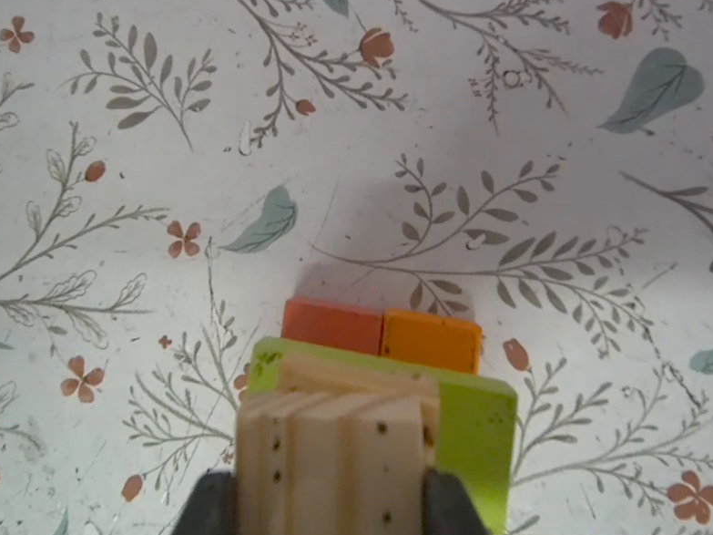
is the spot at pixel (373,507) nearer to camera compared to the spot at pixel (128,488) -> yep
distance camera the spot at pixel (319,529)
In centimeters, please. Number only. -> 9
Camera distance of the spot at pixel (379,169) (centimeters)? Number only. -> 20
